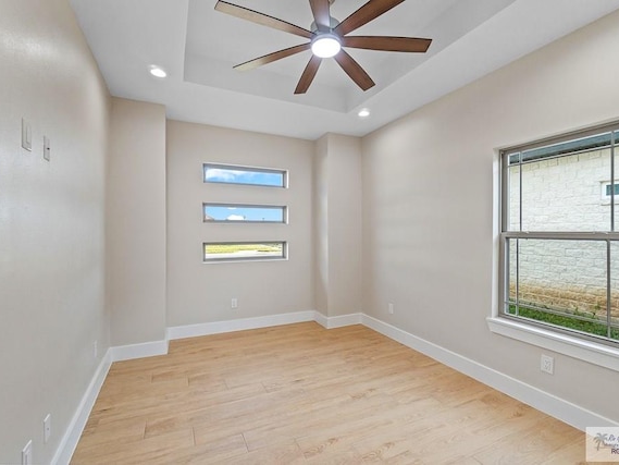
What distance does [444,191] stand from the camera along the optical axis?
3072mm

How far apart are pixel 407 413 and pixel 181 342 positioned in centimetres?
266

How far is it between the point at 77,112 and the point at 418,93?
9.28 ft

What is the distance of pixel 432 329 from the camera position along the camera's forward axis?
320 cm

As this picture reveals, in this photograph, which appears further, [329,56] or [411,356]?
[411,356]

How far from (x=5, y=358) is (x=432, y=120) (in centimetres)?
355

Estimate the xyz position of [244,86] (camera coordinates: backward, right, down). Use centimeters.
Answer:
(-311, -65, -146)

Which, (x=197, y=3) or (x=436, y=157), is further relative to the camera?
(x=436, y=157)

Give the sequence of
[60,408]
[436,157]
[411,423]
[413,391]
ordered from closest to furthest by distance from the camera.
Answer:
[60,408] → [411,423] → [413,391] → [436,157]

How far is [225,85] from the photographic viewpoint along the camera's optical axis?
119 inches

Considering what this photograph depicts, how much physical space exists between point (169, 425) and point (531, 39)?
368cm

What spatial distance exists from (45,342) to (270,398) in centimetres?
156

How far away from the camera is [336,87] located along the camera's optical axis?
3551 mm

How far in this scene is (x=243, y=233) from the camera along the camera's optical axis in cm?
417

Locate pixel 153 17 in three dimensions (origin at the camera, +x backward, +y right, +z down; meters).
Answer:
(-2.06, -1.02, -1.41)

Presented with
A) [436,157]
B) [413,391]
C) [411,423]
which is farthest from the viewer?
[436,157]

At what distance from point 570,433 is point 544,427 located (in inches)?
5.4

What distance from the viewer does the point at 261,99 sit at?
3230 mm

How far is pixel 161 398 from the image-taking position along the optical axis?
2.48m

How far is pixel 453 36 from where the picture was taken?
2.21 metres

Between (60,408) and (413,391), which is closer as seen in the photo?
(60,408)

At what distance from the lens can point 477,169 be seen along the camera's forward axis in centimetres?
273

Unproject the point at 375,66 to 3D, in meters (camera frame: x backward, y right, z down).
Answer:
(-3.13, 0.68, -1.69)
